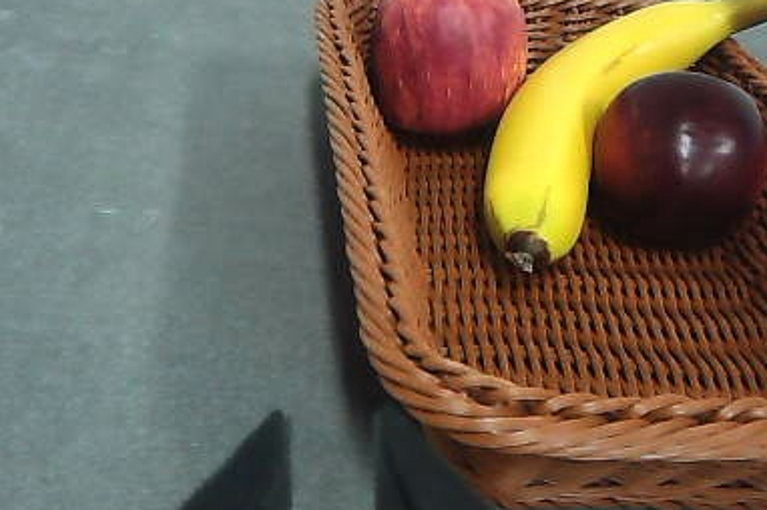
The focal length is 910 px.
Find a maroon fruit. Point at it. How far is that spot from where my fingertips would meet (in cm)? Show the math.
Where the fingertips would meet: at (341, 437), depth ≈ 12.3 cm
Maroon fruit: at (681, 153), depth ≈ 33.4 cm
Forward = object depth − fingertip depth = 33.4 − 12.3 = 21.1 cm
Right of the fingertips ≈ 12.6 cm
Down from the fingertips ≈ -5.3 cm
Straight-line distance = √(forward² + right² + down²) = √(21.1² + 12.6² + (-5.3)²) = 25.1 cm
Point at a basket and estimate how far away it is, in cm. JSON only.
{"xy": [420, 338], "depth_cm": 22.5}
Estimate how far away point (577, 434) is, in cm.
20.3
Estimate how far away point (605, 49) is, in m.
0.40
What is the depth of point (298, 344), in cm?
30.6
